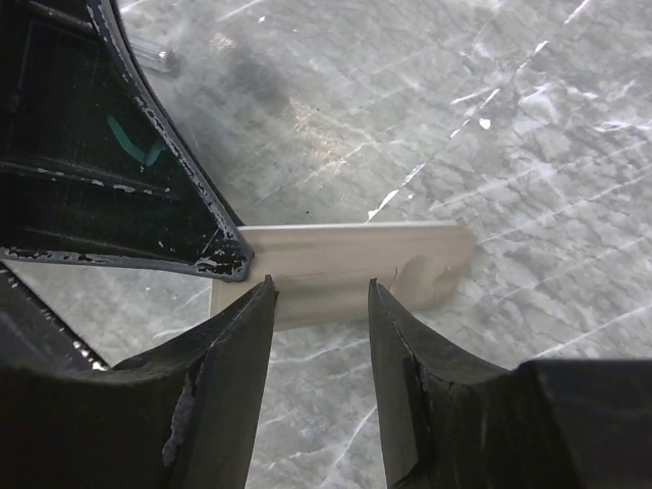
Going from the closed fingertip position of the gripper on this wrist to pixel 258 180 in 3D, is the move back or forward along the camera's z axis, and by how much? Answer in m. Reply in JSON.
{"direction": "forward", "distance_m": 0.082}

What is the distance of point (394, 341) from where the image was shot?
9.1cm

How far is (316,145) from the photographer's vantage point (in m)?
0.23

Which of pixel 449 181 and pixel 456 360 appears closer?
pixel 456 360

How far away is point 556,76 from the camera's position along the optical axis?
0.23 m

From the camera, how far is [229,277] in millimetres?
142

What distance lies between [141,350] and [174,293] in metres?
0.04

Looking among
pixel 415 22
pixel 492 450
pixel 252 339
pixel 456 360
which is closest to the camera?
pixel 492 450

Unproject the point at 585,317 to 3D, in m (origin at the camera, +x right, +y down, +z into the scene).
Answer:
(0.151, 0.045, 0.238)

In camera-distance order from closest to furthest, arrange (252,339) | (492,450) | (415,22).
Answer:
(492,450) → (252,339) → (415,22)

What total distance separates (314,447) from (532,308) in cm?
15.3

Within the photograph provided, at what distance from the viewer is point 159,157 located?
0.397ft

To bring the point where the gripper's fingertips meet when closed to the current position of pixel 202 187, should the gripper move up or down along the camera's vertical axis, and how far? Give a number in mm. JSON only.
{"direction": "up", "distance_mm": 36}

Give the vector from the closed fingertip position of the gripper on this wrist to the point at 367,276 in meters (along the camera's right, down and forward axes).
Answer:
(0.020, -0.004, 0.022)

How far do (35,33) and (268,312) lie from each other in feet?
0.33

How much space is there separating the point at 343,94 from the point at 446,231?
102mm

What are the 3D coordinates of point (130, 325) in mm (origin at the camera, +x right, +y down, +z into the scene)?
(-118, 48, 231)

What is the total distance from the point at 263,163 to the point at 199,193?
0.351 ft

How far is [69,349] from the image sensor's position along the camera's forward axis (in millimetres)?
230

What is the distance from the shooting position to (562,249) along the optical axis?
9.31 inches

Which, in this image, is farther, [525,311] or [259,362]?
[525,311]

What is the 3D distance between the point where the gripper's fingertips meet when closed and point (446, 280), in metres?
0.07

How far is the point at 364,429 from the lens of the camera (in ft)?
0.77

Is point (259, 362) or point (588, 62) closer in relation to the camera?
point (259, 362)

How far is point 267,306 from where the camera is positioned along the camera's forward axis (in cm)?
14.0

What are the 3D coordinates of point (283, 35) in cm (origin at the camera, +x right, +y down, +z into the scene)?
(-2.9, -12.0, 23.0)

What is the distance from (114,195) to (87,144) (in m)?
0.02
